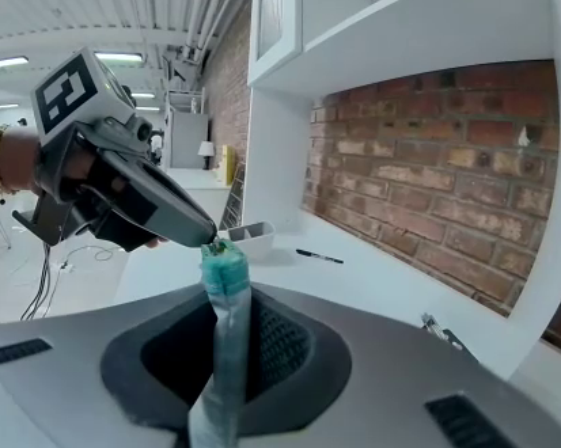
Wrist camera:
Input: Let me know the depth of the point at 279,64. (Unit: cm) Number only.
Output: 40.5
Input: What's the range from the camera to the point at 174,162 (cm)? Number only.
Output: 246.6
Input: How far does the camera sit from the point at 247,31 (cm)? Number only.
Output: 124.7
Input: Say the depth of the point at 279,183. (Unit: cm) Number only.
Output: 74.4
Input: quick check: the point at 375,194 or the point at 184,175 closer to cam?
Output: point at 375,194
